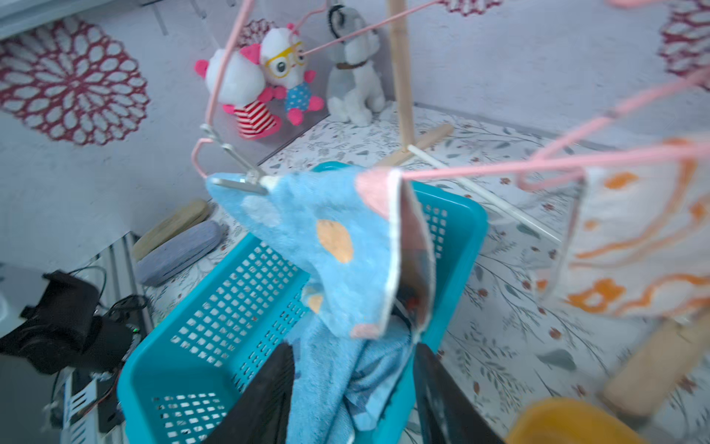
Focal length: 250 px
To slip past the teal basket at (193,366) without contact, should the gripper travel along the right or left part of the frame?
Right
If one arm comes in from the left edge of the photo and another from the right, which arm is farther from the teal basket at (193,366), right or left?
Right
